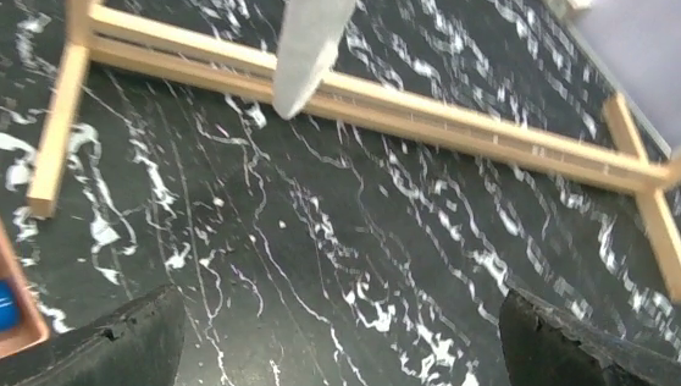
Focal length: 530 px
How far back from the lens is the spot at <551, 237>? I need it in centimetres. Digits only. 51.1
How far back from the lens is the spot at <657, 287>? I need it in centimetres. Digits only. 53.9
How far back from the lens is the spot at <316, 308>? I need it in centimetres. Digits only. 36.9
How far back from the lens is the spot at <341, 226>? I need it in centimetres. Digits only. 41.5
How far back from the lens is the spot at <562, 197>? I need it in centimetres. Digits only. 55.3
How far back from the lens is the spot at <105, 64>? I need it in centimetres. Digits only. 40.1
